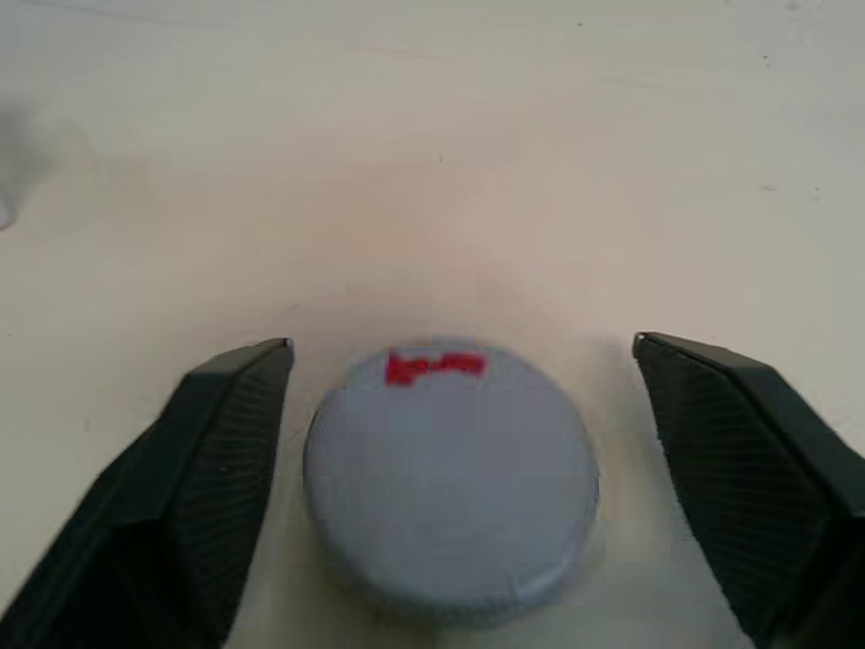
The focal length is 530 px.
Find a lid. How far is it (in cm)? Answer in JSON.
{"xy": [449, 482], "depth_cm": 7.4}
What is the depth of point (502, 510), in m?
0.072
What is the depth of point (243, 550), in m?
0.069
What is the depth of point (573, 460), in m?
0.076
